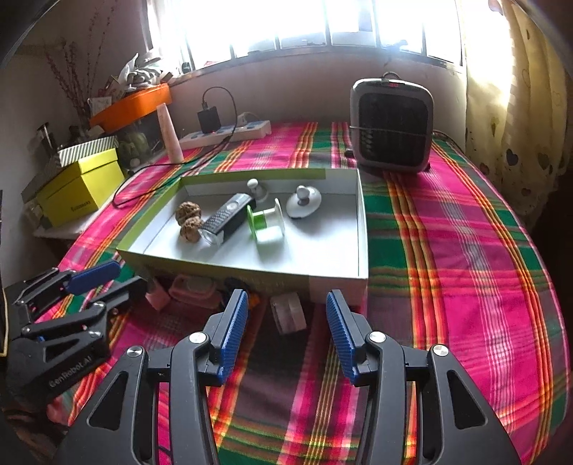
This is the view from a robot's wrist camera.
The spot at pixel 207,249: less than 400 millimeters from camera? yes
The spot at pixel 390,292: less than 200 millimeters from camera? yes
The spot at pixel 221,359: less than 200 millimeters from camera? yes
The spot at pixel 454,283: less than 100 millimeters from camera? no
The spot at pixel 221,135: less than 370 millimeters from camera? no
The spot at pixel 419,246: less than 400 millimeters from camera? yes
